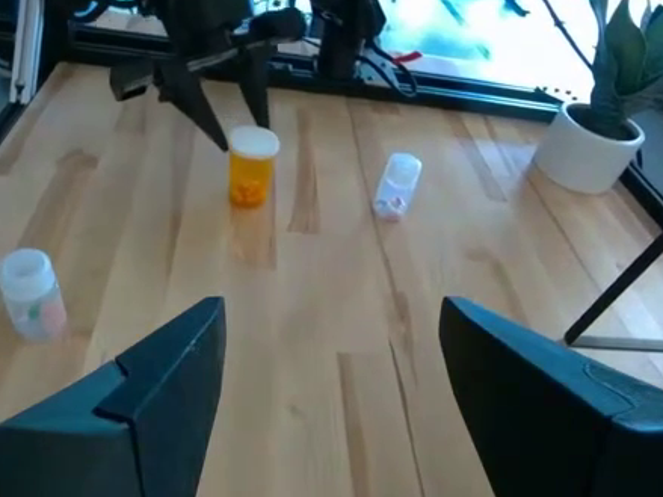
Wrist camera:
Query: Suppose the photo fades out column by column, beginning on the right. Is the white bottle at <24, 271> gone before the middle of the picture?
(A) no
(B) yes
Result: (A)
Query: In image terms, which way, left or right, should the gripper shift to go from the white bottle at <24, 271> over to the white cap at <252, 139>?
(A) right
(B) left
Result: (A)
